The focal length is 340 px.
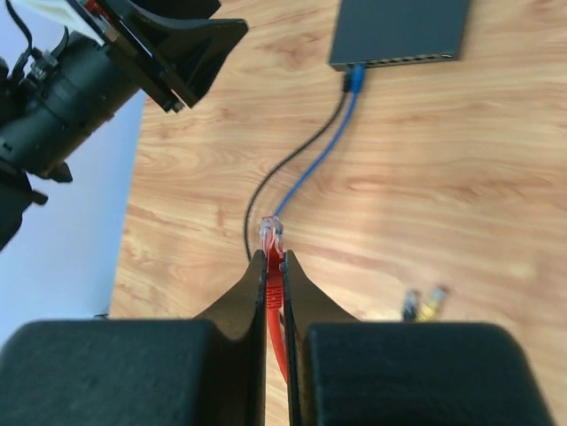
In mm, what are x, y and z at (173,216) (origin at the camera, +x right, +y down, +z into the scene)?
(-208, 11, 670)

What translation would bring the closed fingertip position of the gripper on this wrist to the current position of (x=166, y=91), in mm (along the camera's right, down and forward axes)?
(-89, -115, 121)

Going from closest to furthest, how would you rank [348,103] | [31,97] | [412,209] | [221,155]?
[31,97] < [412,209] < [348,103] < [221,155]

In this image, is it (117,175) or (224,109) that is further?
(117,175)

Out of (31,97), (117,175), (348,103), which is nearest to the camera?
(31,97)

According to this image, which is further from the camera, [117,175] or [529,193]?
[117,175]

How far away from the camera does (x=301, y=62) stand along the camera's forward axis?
507 millimetres

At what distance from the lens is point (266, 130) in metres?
0.538

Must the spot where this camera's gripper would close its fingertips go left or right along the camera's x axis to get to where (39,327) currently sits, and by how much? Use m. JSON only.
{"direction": "left", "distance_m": 0.023}

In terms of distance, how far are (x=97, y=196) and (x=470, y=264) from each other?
2.462ft

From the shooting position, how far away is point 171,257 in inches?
26.02

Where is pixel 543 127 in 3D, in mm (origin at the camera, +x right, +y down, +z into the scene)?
(247, -78, 316)

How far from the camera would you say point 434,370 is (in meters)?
0.031

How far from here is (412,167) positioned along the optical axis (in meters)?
0.390

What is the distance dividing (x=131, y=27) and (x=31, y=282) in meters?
0.701

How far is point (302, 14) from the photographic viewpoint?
1.688 feet

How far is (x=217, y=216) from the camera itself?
1.933ft

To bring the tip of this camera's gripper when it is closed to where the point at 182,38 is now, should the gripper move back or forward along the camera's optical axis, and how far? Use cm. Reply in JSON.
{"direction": "forward", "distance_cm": 10.1}

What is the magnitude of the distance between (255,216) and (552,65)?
391 mm

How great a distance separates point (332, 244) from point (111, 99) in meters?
0.301

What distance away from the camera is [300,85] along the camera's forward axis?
0.504 meters

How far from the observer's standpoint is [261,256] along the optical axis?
0.129m

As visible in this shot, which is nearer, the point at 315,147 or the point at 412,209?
the point at 412,209

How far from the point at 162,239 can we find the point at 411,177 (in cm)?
49.3

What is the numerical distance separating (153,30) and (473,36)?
1.075 ft

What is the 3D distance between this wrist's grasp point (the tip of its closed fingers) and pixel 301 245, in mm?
328

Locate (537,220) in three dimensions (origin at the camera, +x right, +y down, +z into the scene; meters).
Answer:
(0.238, 0.008, 0.313)
